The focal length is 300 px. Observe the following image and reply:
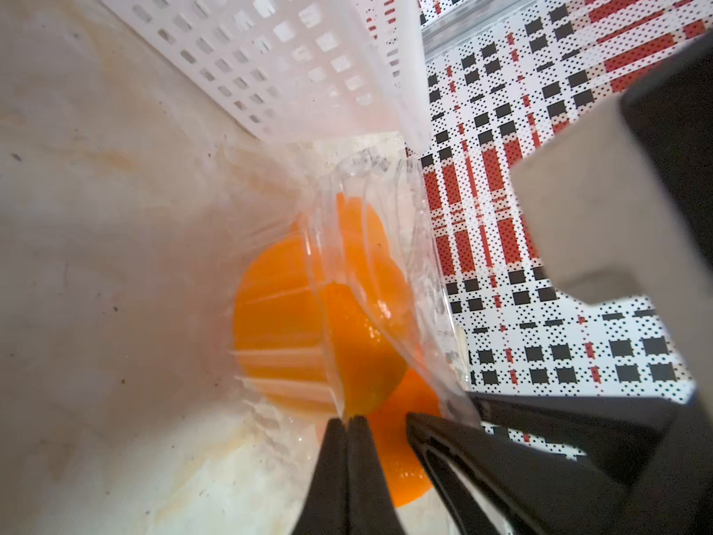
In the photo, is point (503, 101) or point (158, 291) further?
point (503, 101)

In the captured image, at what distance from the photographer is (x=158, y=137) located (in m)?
0.14

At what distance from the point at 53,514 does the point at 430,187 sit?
1.830ft

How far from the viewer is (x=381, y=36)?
0.21 m

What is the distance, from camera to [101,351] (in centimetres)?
10.8

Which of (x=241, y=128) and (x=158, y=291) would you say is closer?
(x=158, y=291)

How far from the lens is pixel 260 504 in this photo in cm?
15.5

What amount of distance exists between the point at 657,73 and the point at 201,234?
16.4 centimetres

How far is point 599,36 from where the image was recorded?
450mm

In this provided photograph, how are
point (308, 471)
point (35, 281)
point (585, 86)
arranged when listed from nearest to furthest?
point (35, 281), point (308, 471), point (585, 86)

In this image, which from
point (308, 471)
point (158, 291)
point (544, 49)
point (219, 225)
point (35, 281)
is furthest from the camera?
point (544, 49)

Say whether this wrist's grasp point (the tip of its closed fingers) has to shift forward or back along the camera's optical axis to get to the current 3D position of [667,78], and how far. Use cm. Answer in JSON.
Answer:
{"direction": "back", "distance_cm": 5.3}

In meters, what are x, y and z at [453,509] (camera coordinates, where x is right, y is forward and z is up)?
(0.035, 0.111, -0.082)

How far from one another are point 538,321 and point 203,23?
507 mm

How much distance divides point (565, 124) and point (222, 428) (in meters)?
0.56

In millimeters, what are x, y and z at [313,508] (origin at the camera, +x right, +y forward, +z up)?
(-9, 62, -46)

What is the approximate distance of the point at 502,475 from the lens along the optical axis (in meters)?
0.09

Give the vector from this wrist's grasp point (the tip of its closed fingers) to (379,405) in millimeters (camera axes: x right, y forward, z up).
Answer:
(12, 16, 2)

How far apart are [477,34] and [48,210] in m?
0.65

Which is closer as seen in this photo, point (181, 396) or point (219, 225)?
point (181, 396)

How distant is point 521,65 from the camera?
49.7 cm

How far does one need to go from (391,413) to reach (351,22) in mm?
136

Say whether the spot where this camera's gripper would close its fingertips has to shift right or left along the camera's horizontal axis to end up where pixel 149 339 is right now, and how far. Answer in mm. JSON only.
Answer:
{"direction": "left", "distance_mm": 83}

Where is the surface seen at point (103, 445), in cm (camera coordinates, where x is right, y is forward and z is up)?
(-9.0, 10.4, -5.9)

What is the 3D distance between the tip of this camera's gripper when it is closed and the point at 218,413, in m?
0.08

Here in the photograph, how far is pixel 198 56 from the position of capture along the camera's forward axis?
144mm

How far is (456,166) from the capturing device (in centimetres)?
53.5
